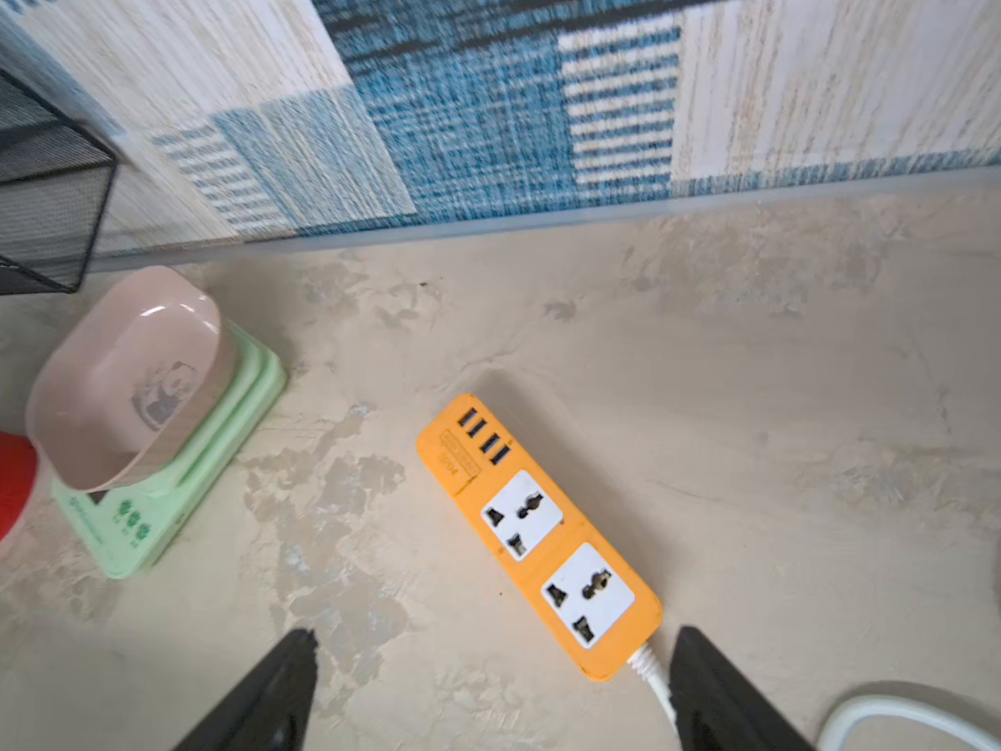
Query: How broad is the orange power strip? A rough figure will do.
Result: About 0.05 m
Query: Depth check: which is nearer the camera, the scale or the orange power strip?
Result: The orange power strip
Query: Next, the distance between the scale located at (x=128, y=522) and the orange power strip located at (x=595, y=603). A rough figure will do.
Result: About 0.34 m
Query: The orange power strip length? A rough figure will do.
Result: About 0.16 m
